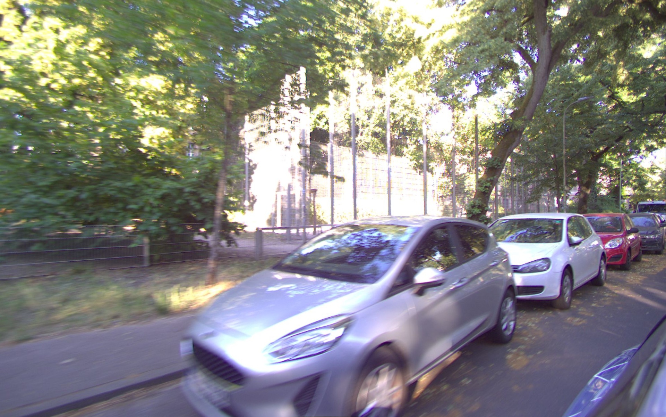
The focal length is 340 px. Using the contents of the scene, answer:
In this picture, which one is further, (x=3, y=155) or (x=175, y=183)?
(x=175, y=183)

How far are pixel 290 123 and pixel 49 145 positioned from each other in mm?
4892

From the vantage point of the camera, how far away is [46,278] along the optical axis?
5.88 m

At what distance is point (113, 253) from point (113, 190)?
1.51 m

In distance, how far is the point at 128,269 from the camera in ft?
22.0

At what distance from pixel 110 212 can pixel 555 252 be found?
806 centimetres

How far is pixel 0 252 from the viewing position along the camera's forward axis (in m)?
6.72

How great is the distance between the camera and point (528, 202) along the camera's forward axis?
76.6 feet

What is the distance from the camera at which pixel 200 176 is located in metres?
8.44

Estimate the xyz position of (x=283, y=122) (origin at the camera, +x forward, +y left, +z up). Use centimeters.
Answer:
(569, 75, 131)

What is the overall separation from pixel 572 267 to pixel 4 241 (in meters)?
10.4

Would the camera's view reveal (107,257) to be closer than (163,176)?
Yes

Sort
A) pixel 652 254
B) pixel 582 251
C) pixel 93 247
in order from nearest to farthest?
pixel 582 251 → pixel 93 247 → pixel 652 254

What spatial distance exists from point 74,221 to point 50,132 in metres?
1.86

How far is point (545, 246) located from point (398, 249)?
2.94 m

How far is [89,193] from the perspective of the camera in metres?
7.38

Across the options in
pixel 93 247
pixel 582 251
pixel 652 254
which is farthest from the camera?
pixel 652 254

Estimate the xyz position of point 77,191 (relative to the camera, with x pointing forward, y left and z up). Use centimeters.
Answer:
(677, 492, 24)

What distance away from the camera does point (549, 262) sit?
17.4ft

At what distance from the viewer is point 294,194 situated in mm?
12966

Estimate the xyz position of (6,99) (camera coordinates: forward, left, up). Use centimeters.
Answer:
(718, 672, 209)

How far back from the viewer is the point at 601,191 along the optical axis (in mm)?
38119

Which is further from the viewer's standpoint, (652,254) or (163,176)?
(652,254)
